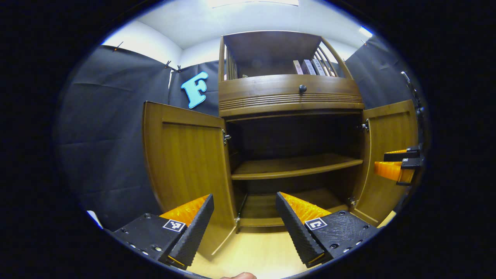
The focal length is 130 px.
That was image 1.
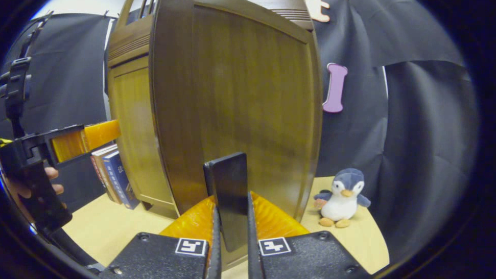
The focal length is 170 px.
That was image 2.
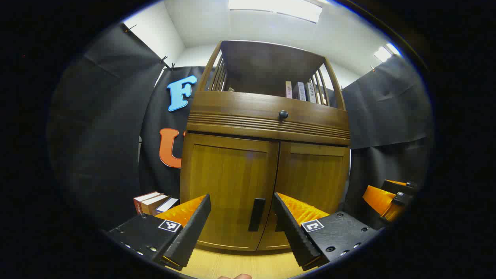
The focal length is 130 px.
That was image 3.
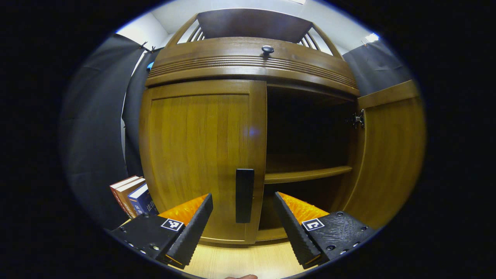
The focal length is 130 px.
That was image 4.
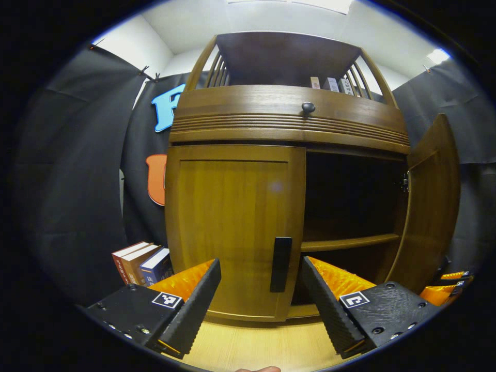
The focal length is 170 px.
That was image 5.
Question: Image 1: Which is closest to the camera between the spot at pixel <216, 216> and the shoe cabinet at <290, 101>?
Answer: the spot at pixel <216, 216>

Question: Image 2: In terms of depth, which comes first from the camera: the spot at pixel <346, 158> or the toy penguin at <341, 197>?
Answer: the toy penguin at <341, 197>

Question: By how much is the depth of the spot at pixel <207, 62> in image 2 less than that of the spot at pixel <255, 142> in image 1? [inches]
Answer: 25.6 in

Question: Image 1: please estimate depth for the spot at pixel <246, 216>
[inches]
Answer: ~19.9 in

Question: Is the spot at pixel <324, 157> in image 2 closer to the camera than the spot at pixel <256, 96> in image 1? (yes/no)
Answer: no

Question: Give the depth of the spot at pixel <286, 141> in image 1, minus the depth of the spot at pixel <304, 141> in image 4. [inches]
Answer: 7.8 in

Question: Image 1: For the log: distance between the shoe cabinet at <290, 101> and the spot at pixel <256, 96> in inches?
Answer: ~4.5 in

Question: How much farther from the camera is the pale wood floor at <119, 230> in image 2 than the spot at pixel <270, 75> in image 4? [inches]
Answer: 5.8 in

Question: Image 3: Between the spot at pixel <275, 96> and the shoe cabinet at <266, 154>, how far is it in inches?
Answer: ~8.5 in

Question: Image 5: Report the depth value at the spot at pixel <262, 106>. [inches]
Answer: ~11.9 in

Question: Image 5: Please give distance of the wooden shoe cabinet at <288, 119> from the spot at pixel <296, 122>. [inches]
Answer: ~0.7 in

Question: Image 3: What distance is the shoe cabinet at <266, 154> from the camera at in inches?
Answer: ~14.0 in

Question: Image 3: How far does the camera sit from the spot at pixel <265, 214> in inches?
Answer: ~13.1 in

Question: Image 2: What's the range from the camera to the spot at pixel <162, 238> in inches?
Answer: ~2.5 in

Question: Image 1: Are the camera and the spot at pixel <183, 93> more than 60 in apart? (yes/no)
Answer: no

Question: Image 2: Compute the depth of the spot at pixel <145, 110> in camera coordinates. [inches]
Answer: ~12.9 in

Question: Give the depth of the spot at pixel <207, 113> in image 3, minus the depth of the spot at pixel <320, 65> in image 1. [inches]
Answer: -6.6 in

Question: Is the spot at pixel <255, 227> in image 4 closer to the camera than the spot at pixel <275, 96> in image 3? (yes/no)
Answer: yes

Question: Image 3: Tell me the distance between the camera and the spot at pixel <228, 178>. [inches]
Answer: ~13.6 in

